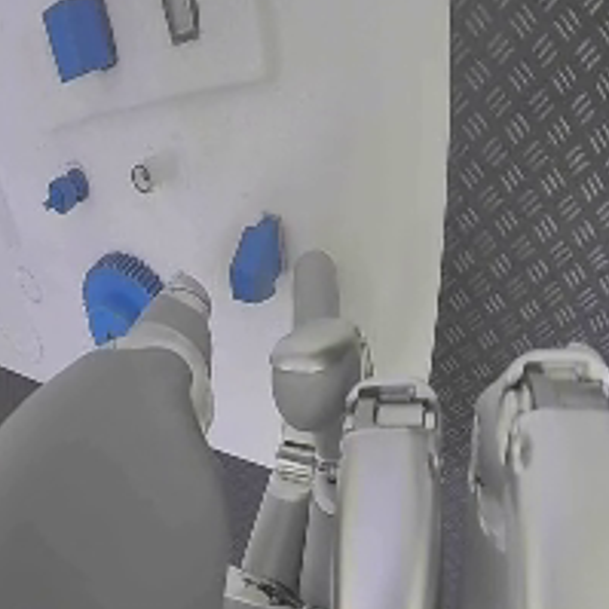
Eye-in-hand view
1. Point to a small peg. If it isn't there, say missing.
(258, 261)
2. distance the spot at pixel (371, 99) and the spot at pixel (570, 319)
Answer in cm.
9
